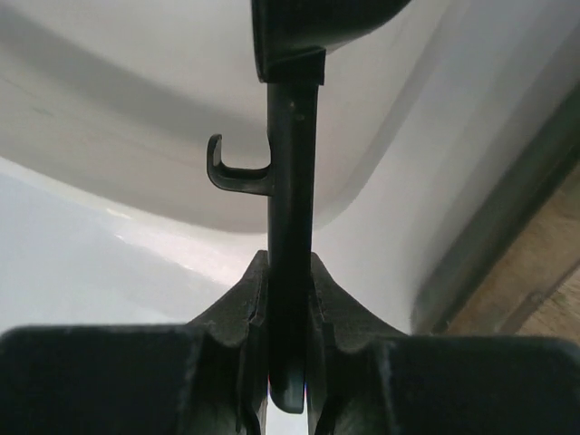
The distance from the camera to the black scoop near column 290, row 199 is 0.09 m.
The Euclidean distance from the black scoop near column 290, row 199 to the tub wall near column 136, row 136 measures 0.18 m.
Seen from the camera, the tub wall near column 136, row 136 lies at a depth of 0.23 m.
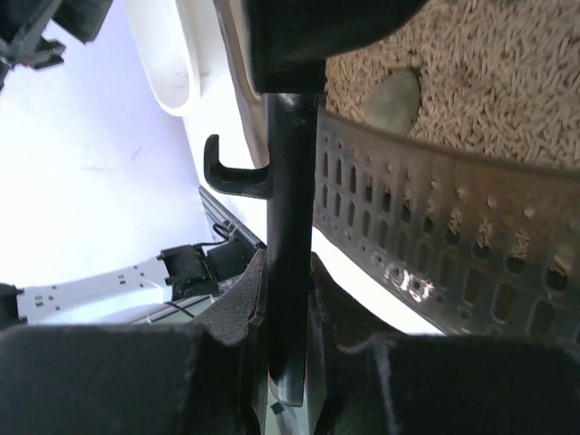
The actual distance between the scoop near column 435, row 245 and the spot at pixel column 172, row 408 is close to 0.11 m.
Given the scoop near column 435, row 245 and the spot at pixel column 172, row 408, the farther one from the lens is the scoop near column 435, row 245.
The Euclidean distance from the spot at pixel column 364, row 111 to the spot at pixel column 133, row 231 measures 0.79 m.
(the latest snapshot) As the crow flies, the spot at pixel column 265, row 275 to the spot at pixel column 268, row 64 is 0.07 m.
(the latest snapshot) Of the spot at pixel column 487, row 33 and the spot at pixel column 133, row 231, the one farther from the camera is the spot at pixel column 133, row 231.
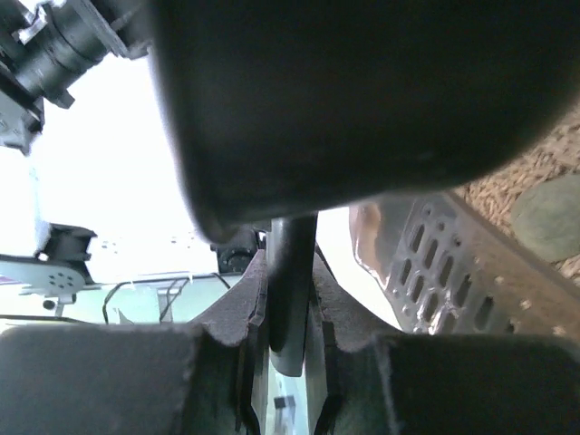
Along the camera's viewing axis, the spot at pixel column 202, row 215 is 0.06 m out.
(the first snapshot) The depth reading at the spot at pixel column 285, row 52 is 0.08 m.
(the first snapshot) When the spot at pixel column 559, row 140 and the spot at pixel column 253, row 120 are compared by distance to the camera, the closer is the spot at pixel column 559, row 140.
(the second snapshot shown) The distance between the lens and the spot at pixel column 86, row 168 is 0.76 m.
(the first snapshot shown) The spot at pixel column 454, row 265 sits 0.21 m from the camera.
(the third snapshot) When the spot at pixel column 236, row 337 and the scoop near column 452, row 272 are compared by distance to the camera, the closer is the spot at pixel column 236, row 337.
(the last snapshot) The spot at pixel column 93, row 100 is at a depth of 0.74 m.
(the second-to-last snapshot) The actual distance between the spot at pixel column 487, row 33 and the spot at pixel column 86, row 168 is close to 0.81 m.
